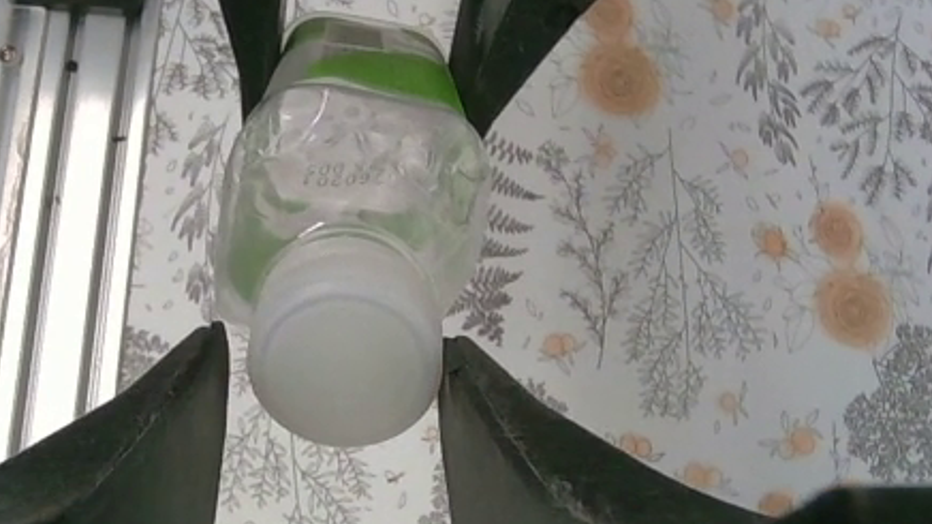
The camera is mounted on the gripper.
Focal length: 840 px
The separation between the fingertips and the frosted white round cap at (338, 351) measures 1.5 cm.
